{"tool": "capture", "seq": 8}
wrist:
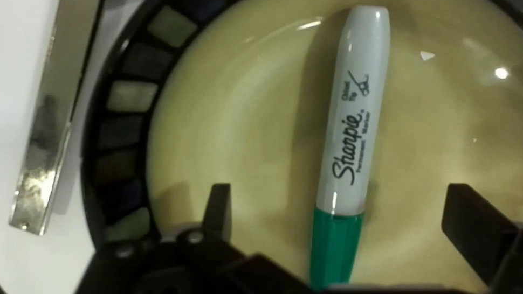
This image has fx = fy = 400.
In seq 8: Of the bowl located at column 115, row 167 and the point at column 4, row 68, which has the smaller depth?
The bowl located at column 115, row 167.
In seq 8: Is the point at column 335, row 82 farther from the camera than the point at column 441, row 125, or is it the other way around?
The point at column 441, row 125.
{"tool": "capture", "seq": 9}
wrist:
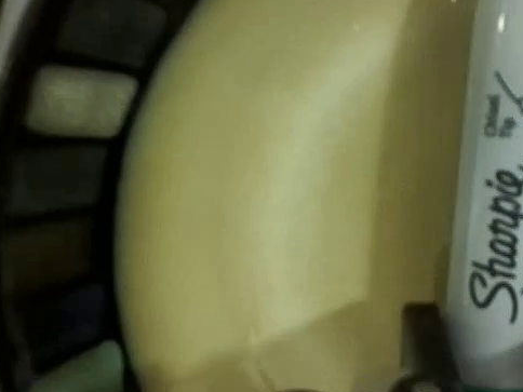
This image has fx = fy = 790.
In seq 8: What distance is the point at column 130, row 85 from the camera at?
About 13.2cm.
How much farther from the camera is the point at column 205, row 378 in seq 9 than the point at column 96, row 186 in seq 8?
2.7cm.
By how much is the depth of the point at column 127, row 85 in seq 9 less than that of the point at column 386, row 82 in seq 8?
3.2cm.
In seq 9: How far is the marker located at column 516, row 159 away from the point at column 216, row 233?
About 5.9cm.
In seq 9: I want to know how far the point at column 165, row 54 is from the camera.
About 13.8cm.
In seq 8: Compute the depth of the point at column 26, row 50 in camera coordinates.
About 18.0cm.
